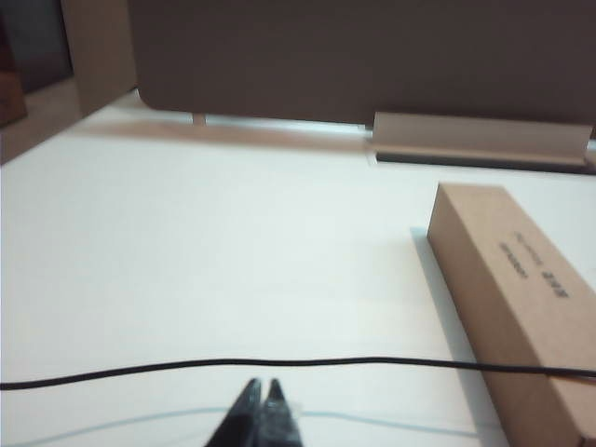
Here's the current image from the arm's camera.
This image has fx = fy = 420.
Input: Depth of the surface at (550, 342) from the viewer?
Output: 24.0cm
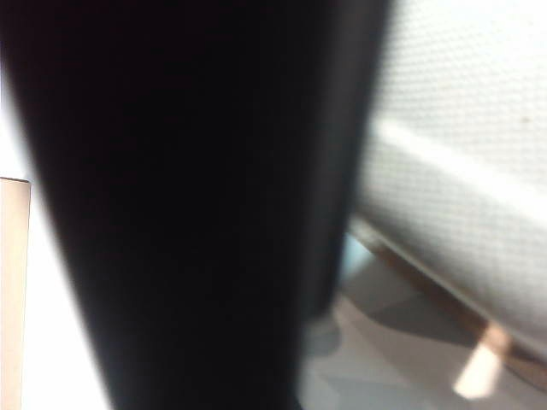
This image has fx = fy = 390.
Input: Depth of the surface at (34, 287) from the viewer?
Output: 29.3cm
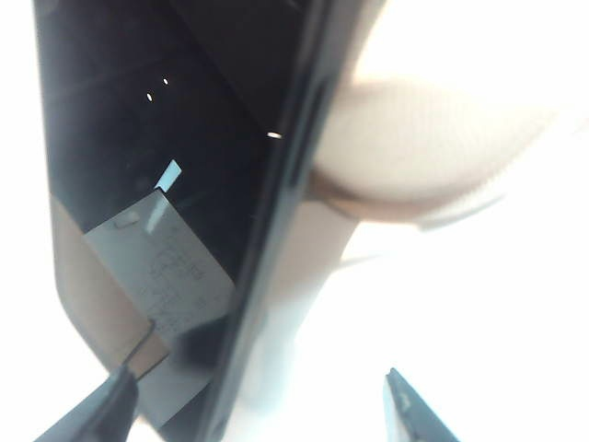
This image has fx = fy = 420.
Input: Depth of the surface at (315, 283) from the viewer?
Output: 12.6cm
